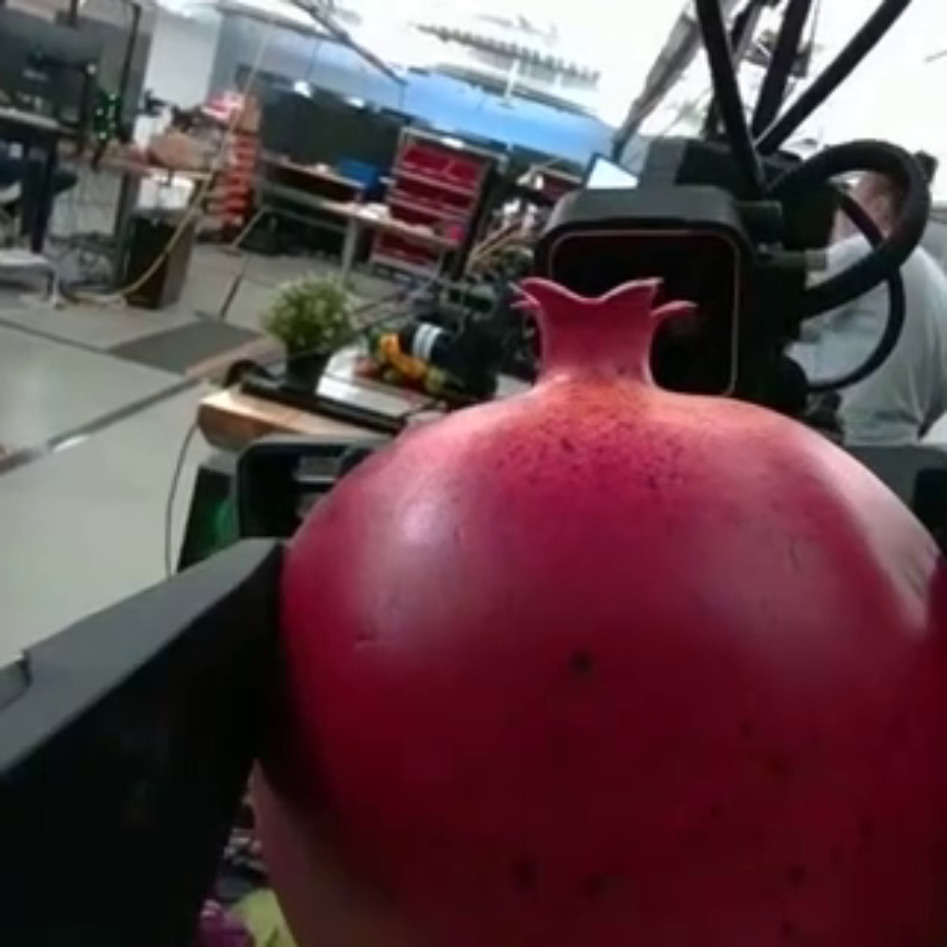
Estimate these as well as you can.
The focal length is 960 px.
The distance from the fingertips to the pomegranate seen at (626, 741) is 1.2 inches.
